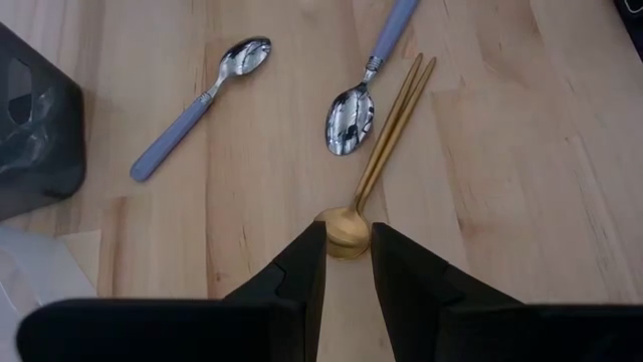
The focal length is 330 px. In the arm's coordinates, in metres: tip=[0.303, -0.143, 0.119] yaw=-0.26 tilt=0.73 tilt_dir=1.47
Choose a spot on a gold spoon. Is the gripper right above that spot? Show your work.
Gold spoon: at (347, 224)
Going straight down, the gripper lands at: (364, 275)
Gap right in the image ≈ -0.009 m
Gap up in the image ≈ 0.031 m
Image right, in the arm's axes = (cos(yaw), sin(yaw)) = (cos(-0.26), sin(-0.26)) = (0.966, -0.257)
Image up, in the arm's axes = (-sin(yaw), cos(yaw)) = (0.257, 0.966)
Move = gap right × image right + gap up × image up = -0.009 × (0.966, -0.257) + 0.031 × (0.257, 0.966) = (-0.001, 0.032) m
Goal = tip + move = (0.303, -0.143) + (-0.001, 0.032) = (0.302, -0.111) m
Distance to move = √((-0.001)² + 0.032²) = 0.032 m
Lined up (within 0.02 m)? 0.032 ≥ 0.02, so no
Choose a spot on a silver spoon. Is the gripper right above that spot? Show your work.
Silver spoon: at (246, 54)
Going straight down, the gripper lands at: (364, 275)
Gap right in the image ≈ -0.092 m
Gap up in the image ≈ 0.186 m
Image right, in the arm's axes = (cos(yaw), sin(yaw)) = (cos(-0.26), sin(-0.26)) = (0.966, -0.257)
Image up, in the arm's axes = (-sin(yaw), cos(yaw)) = (0.257, 0.966)
Move = gap right × image right + gap up × image up = -0.092 × (0.966, -0.257) + 0.186 × (0.257, 0.966) = (-0.041, 0.203) m
Goal = tip + move = (0.303, -0.143) + (-0.041, 0.203) = (0.262, 0.060) m
Distance to move = √((-0.041)² + 0.203²) = 0.207 m
Lined up (within 0.02 m)? 0.207 ≥ 0.02, so no
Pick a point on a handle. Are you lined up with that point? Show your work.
Handle: at (162, 147)
Going straight down, the gripper lands at: (364, 275)
Gap right in the image ≈ -0.162 m
Gap up in the image ≈ 0.105 m
Image right, in the arm's axes = (cos(yaw), sin(yaw)) = (cos(-0.26), sin(-0.26)) = (0.966, -0.257)
Image up, in the arm's axes = (-sin(yaw), cos(yaw)) = (0.257, 0.966)
Move = gap right × image right + gap up × image up = -0.162 × (0.966, -0.257) + 0.105 × (0.257, 0.966) = (-0.130, 0.143) m
Goal = tip + move = (0.303, -0.143) + (-0.130, 0.143) = (0.173, 0.000) m
Distance to move = √((-0.130)² + 0.143²) = 0.193 m
Lined up (within 0.02 m)? 0.193 ≥ 0.02, so no
